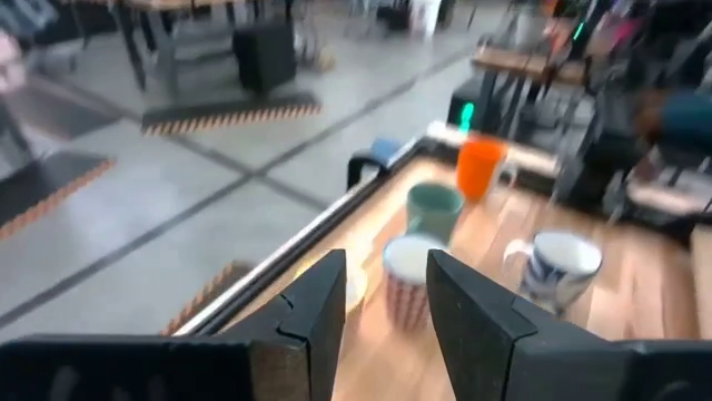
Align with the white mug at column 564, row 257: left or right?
right
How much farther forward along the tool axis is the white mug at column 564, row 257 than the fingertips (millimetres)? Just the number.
314
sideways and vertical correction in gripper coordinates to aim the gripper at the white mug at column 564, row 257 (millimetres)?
254 to the right, then 167 down
